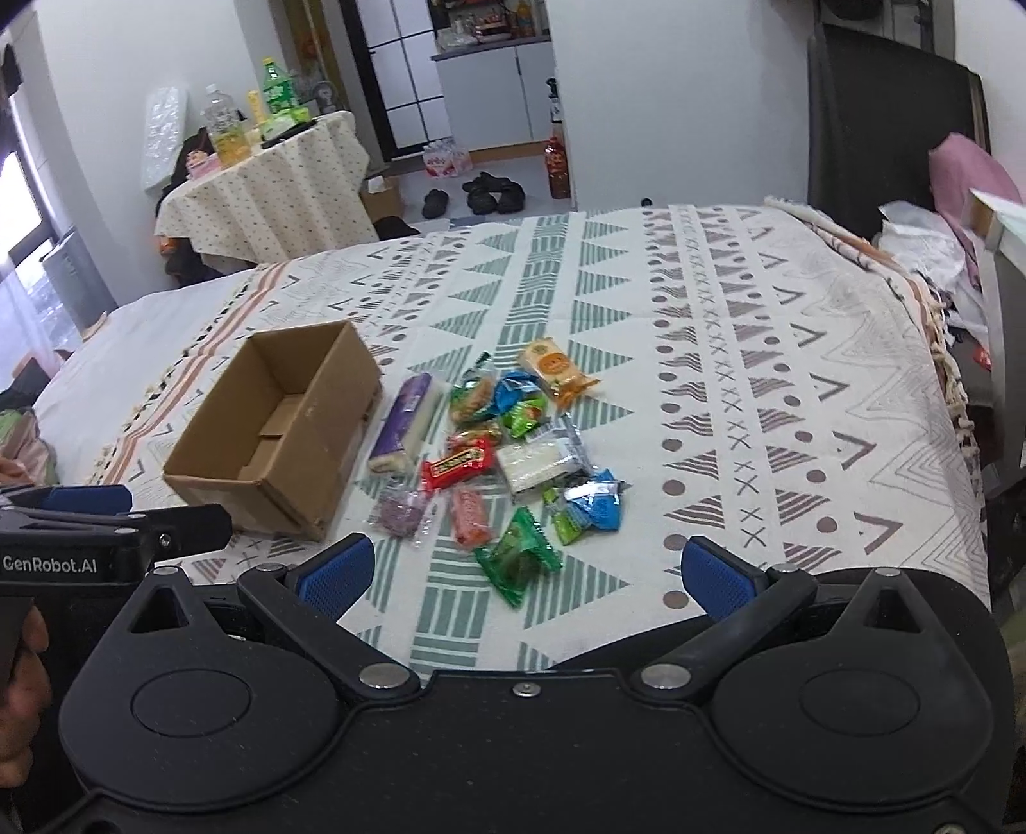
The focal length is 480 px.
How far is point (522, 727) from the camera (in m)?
0.05
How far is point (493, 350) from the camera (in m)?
0.54
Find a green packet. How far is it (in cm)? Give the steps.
Pixel: (514, 562)
Endpoints: (491, 582), (544, 534)
Size in the image = √((544 - 491)² + (582 - 534)²) = 72 px
Actual size ≈ 5.2 cm
Distance = focal length · actual size / size in the image = 480 · 5.2 / 72 = 34.7 cm
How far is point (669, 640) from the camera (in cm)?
20.9
